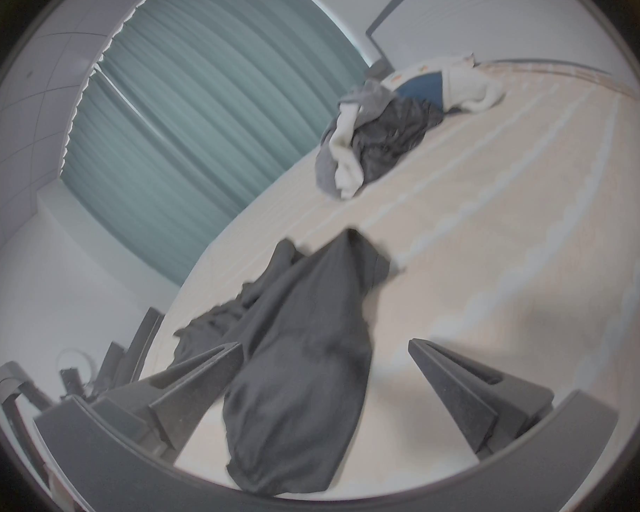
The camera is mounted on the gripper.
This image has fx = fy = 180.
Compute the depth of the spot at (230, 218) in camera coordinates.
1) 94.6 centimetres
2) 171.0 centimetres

2

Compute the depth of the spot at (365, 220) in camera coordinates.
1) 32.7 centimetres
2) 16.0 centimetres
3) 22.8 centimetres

3

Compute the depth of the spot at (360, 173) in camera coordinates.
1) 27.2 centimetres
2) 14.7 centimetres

1

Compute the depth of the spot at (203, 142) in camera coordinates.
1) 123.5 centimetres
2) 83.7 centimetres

1

